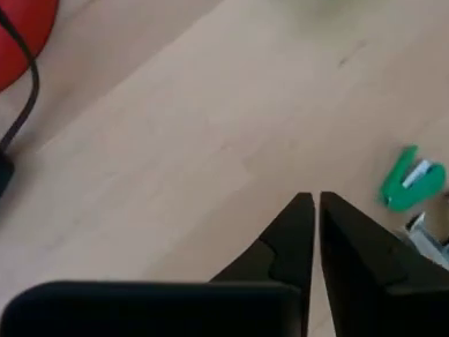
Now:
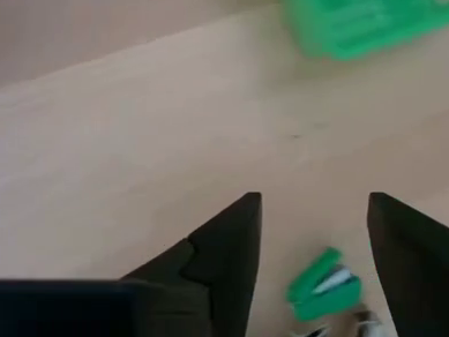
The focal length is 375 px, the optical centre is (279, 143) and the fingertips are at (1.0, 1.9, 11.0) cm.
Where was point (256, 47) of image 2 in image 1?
out of view
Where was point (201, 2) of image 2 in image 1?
out of view
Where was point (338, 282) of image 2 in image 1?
[422, 172]
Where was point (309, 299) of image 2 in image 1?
[400, 193]
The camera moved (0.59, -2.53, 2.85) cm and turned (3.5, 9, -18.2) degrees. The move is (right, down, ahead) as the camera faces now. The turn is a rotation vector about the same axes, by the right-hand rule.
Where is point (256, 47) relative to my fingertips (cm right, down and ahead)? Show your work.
In image 1: out of view, so can't triangulate
Depth by eye: about 20.5 cm
Right of the camera = (x - centre x) * depth / focal length = (256 - 279) * 20.5 / 375 = -1.3 cm
Down from the camera = (y - centre y) * depth / focal length = (47 - 143) * 20.5 / 375 = -5.2 cm
Offset = (right, down, depth) - fingertips = (-1.3, -5.2, 20.5) - (1.0, 1.9, 11.0) = (-2.3, -7.1, 9.5) cm
Is that point where the fingertips would close? no
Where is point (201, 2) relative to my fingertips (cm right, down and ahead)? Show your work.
In image 1: out of view, so can't triangulate
Depth by eye: about 19.9 cm
Right of the camera = (x - centre x) * depth / focal length = (201 - 279) * 19.9 / 375 = -4.1 cm
Down from the camera = (y - centre y) * depth / focal length = (2 - 143) * 19.9 / 375 = -7.5 cm
Offset = (right, down, depth) - fingertips = (-4.1, -7.5, 19.9) - (1.0, 1.9, 11.0) = (-5.1, -9.4, 8.9) cm
Is that point where the fingertips would close? no
